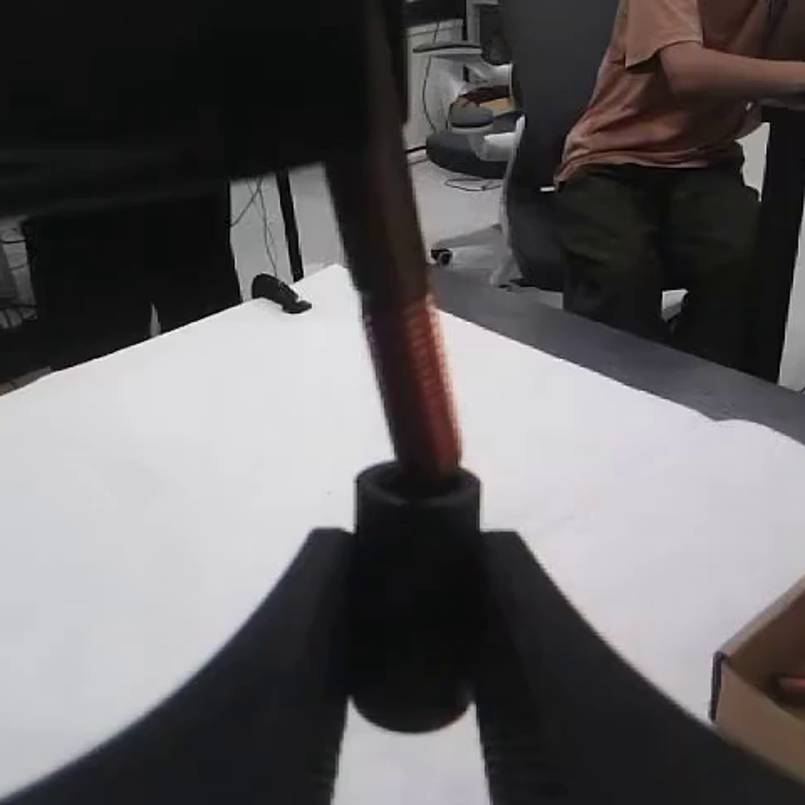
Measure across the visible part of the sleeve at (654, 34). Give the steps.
True size ≈ 13.8 cm
Edges: (624, 34), (701, 34)
Apparent size = 701 - 624 = 77 px
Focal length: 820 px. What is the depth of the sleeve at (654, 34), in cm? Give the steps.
Distance from the camera = focal length * true size / apparent size = 820 * 13.8 / 77 = 147.0 cm
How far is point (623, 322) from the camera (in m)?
1.43
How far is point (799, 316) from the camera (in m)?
2.02
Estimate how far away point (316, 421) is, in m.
0.57
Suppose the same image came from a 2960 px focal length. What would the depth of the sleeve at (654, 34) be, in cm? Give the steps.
Distance from the camera = focal length * true size / apparent size = 2960 * 13.8 / 77 = 530.5 cm
